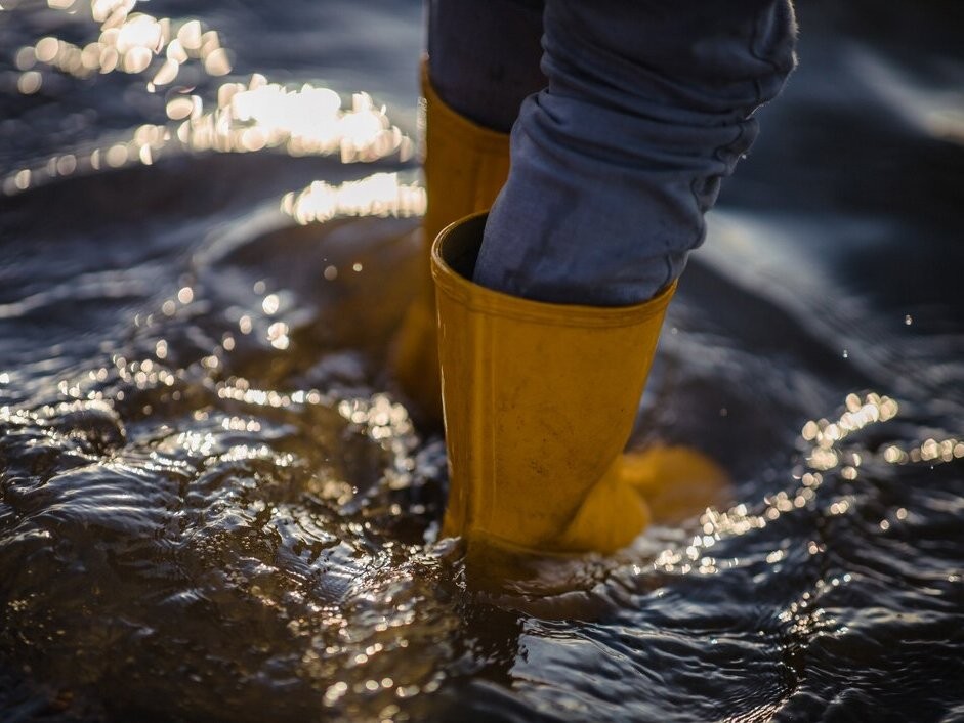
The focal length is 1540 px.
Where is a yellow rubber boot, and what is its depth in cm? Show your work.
Location: (451, 199)
Edge pixels: (417, 411), (466, 119)
Span in the image = sqrt((466 - 417)**2 + (411 - 119)**2) = 296 px
True span ~ 17.5 cm
Depth = focal length * true span / span in the image = 1540 * 17.5 / 296 = 91.0 cm
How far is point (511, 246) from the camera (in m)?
0.735
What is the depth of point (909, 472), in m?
0.960
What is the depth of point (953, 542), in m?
0.896
